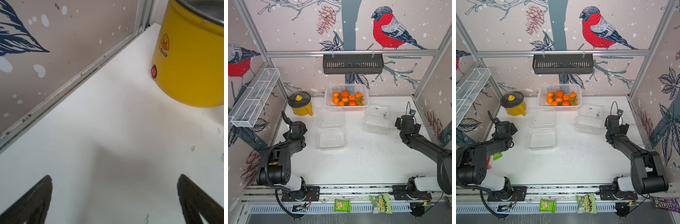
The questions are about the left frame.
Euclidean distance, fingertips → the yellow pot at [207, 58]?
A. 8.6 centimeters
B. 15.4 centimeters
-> B. 15.4 centimeters
